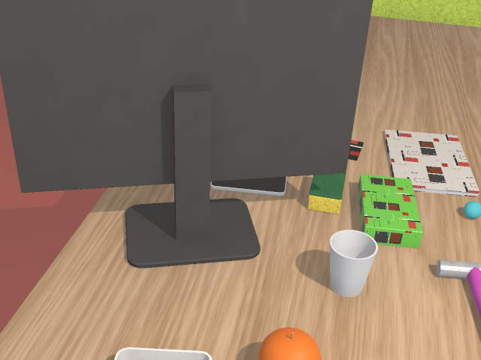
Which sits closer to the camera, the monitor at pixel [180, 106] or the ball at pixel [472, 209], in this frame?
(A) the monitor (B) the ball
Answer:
A
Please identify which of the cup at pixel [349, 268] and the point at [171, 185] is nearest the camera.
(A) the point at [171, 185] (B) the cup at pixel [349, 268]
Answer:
B
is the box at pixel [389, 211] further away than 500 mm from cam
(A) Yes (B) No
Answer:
A
